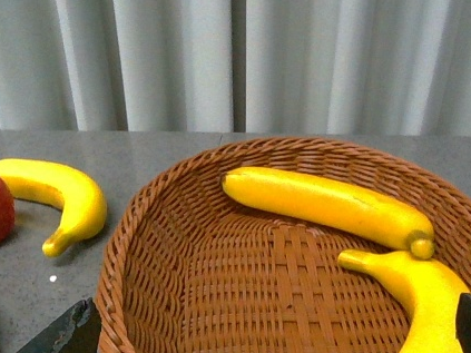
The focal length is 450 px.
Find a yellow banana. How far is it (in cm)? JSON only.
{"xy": [370, 214], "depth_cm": 34.6}
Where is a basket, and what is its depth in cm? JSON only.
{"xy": [246, 347], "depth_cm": 27.7}
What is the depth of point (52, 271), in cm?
36.1
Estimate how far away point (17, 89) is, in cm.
61.7
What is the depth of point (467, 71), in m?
0.61
